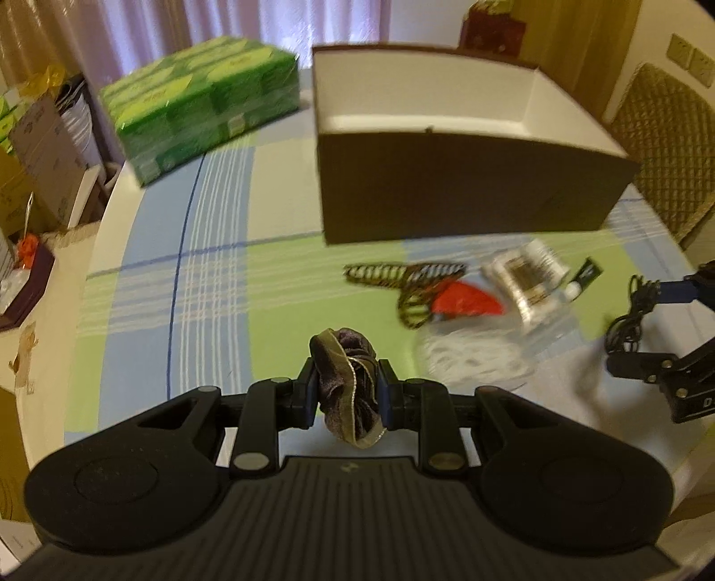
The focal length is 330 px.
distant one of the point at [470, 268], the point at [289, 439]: The point at [470, 268].
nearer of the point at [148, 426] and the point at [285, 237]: The point at [148, 426].
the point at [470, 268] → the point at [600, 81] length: 95.5 cm.
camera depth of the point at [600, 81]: 66.1 cm.
